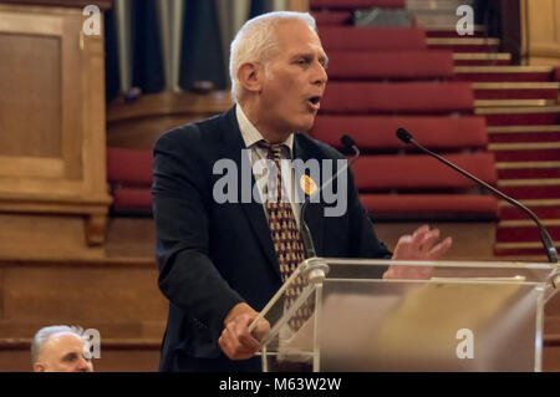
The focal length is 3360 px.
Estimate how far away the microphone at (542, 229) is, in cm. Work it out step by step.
Edge pixels: (400, 127), (558, 256)
Actual size across the line of sight ≈ 36.7 cm
Apparent size = sqrt((558 - 400)^2 + (256 - 127)^2) = 204 px
Distance = focal length * actual size / apparent size = 3360 * 36.7 / 204 = 604.5 cm
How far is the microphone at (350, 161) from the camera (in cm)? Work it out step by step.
Edge pixels: (354, 140), (306, 251)
Actual size across the line of sight ≈ 21.9 cm
Apparent size = sqrt((354 - 306)^2 + (251 - 140)^2) = 121 px
Distance = focal length * actual size / apparent size = 3360 * 21.9 / 121 = 608.1 cm
